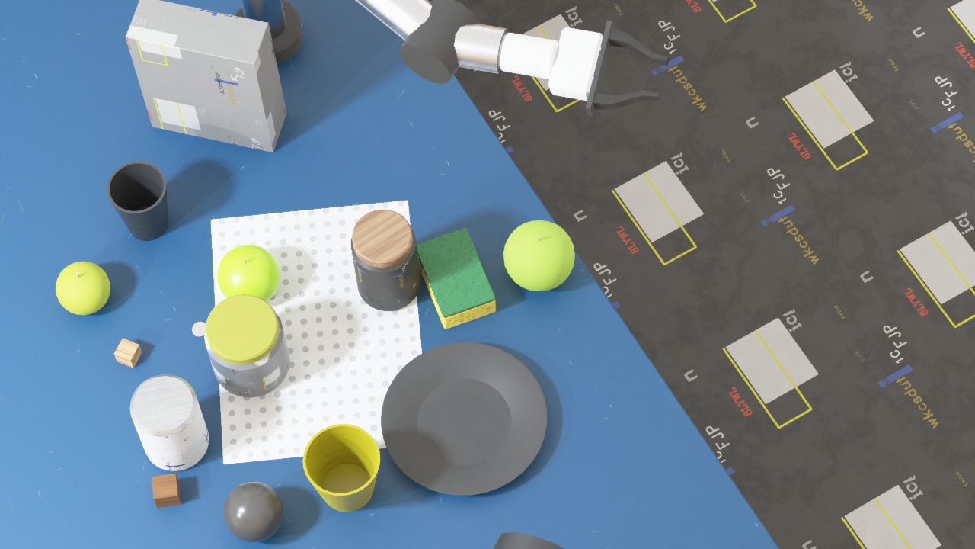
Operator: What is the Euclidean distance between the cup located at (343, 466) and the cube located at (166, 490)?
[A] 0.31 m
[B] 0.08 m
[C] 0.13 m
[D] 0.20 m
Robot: D
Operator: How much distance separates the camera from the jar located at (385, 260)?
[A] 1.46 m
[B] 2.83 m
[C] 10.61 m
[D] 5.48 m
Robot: B
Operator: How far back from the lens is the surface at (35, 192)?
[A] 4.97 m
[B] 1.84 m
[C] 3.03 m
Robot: C
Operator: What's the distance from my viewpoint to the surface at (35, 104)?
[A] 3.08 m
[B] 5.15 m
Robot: A
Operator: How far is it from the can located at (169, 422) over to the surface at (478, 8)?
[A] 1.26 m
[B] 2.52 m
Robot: A
